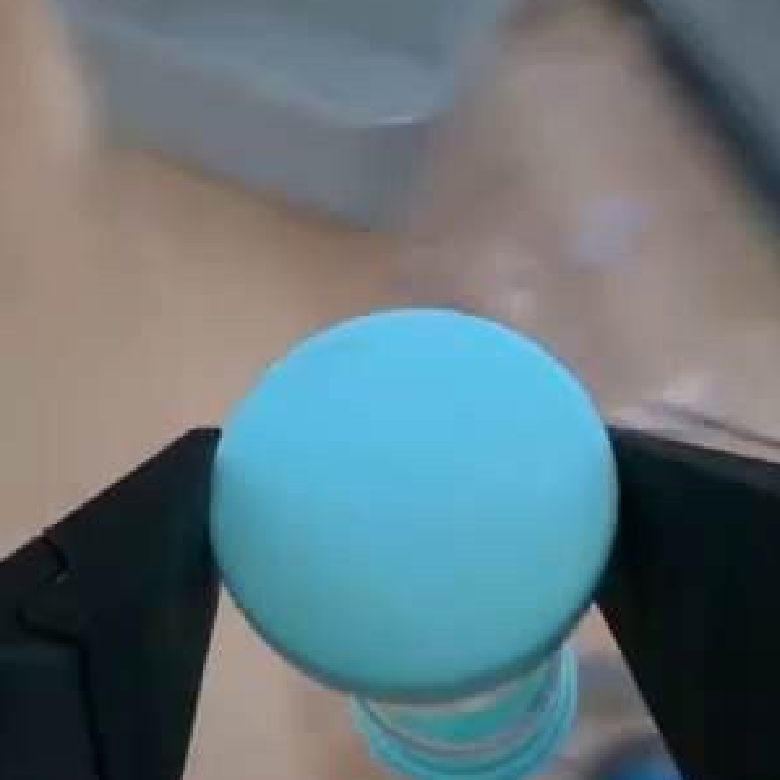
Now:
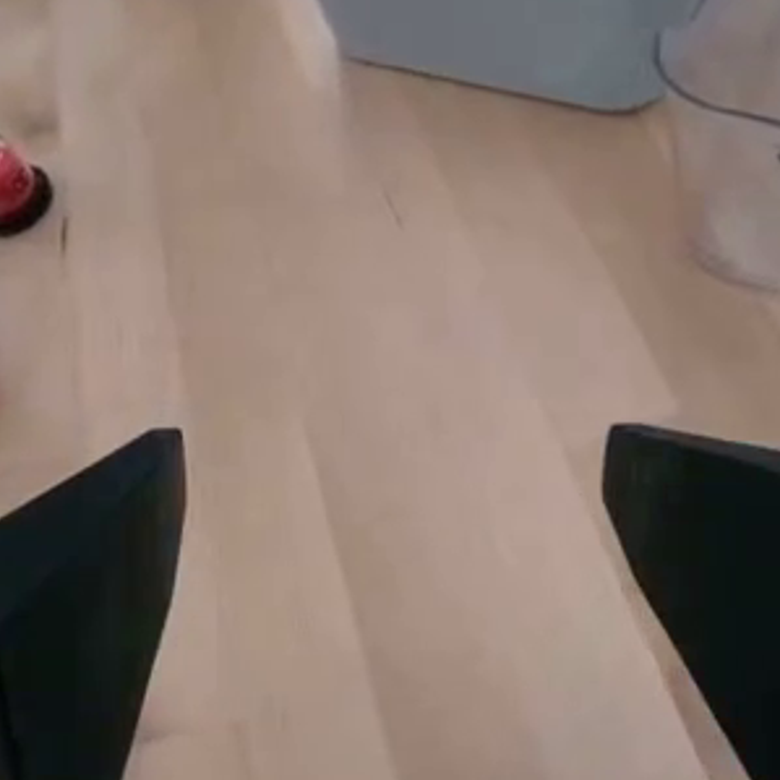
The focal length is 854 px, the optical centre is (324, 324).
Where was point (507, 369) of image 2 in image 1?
hidden
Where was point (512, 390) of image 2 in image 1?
hidden
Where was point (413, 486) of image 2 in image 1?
hidden
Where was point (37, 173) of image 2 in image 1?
out of view
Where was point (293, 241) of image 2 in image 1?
[18, 322]
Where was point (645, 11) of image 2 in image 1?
[381, 146]
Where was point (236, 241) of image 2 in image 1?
out of view
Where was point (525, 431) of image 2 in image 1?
hidden
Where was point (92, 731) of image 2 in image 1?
on the gripper
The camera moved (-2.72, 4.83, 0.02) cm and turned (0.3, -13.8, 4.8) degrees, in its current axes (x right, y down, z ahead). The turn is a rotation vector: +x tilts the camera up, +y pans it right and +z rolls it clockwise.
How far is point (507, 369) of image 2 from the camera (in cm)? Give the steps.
In image 1: hidden, so can't triangulate
Depth: about 34.4 cm
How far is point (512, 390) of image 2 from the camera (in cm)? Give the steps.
In image 1: hidden, so can't triangulate
Depth: about 33.9 cm
